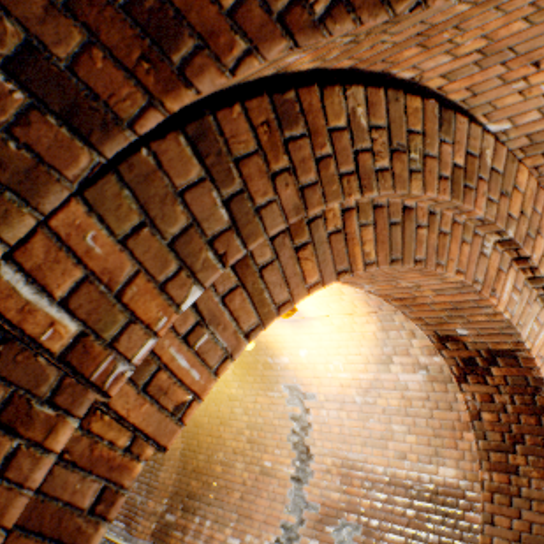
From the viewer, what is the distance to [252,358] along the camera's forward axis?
696cm

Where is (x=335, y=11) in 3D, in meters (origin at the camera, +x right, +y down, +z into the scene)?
(0.18, -0.67, 1.60)

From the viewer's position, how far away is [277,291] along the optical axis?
2.03m

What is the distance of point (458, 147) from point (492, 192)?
333 mm

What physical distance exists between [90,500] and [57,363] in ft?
1.46

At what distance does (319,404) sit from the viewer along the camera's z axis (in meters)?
6.25

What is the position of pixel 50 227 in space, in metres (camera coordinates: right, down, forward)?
(-0.49, -0.08, 1.45)

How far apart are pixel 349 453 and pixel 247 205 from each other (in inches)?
186

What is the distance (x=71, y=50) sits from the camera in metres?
1.37

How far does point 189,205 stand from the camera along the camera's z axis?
169 cm

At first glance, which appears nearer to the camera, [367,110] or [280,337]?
[367,110]

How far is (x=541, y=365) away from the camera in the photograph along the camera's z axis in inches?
126

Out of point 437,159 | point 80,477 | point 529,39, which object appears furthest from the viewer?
point 437,159

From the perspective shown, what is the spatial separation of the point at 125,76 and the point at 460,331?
2580 mm

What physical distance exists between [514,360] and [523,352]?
0.11 m

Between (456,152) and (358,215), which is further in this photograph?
(456,152)

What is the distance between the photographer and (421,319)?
3455 mm

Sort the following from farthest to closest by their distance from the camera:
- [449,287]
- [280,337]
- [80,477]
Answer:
1. [280,337]
2. [449,287]
3. [80,477]

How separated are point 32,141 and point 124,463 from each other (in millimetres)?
876

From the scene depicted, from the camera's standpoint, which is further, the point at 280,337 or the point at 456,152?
the point at 280,337

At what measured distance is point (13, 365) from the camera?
1.39 metres

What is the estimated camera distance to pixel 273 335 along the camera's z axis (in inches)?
251

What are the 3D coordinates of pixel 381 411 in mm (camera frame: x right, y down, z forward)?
(1114, 1421, 5504)
